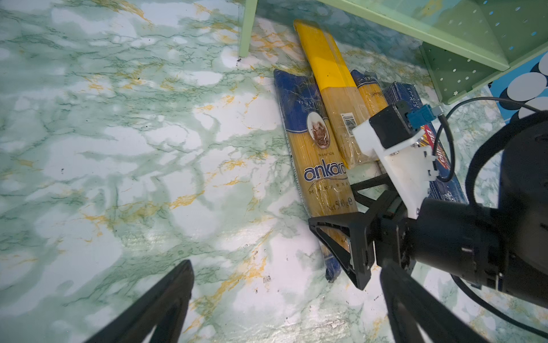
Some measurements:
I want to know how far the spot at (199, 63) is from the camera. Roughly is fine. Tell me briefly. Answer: Roughly 279 mm.
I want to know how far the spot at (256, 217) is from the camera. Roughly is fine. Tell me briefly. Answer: Roughly 240 mm.
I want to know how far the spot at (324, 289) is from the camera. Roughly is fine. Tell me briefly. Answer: Roughly 240 mm.
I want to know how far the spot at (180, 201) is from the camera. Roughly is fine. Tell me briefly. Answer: Roughly 216 mm.
